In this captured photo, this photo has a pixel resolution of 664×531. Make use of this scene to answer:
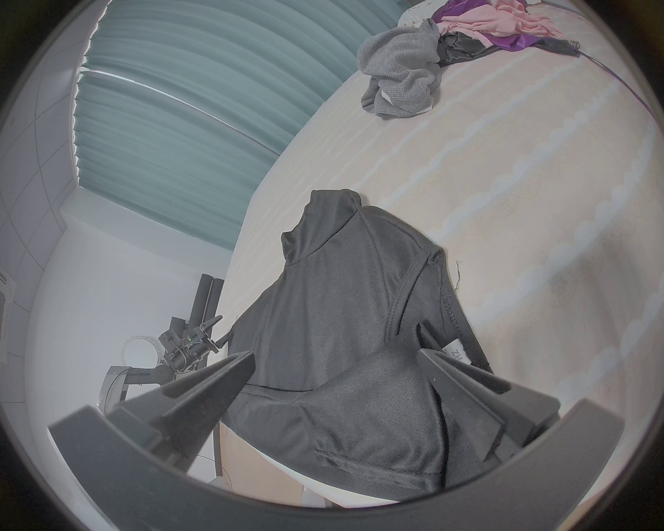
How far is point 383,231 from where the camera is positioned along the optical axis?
174mm

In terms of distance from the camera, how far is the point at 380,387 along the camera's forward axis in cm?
12.0

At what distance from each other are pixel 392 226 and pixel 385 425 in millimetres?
171

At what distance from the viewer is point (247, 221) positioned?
3.405 ft

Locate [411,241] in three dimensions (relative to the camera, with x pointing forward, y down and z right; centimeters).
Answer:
(14.9, -2.1, 7.0)

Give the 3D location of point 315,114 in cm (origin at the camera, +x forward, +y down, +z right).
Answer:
(86.2, -88.7, -10.0)

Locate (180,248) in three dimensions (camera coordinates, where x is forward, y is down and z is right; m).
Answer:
(1.882, -0.224, -1.964)

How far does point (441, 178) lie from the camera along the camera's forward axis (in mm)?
154

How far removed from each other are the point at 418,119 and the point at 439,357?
30.1 centimetres

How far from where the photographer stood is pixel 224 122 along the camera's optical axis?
1.078m

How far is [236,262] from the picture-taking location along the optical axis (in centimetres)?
81.2

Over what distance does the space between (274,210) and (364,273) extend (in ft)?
1.631

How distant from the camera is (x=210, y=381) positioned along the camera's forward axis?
0.054m

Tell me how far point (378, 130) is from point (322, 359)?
1.206 ft

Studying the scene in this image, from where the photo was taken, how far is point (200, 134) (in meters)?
1.116

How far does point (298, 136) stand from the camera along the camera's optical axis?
91.1cm

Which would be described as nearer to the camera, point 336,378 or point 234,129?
point 336,378

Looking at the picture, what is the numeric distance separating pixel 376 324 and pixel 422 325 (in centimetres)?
4.6

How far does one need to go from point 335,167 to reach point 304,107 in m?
1.262

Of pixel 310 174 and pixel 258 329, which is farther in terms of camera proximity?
pixel 310 174

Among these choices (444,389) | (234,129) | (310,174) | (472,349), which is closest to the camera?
(444,389)

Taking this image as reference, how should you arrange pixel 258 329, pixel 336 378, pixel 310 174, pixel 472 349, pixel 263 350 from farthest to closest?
pixel 310 174 > pixel 258 329 > pixel 263 350 > pixel 336 378 > pixel 472 349

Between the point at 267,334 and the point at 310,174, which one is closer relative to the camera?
the point at 267,334
